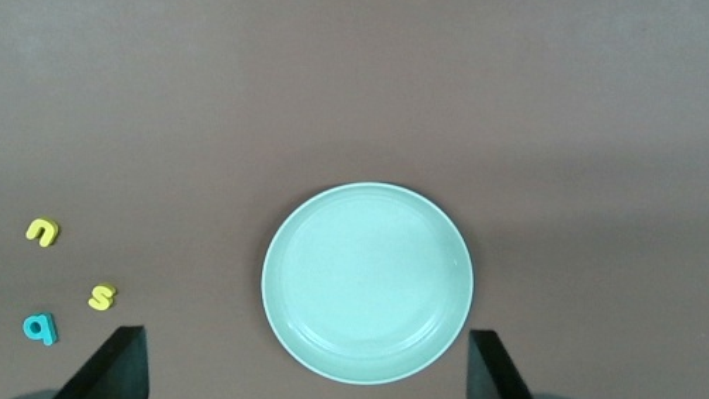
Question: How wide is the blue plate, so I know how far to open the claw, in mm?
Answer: 198 mm

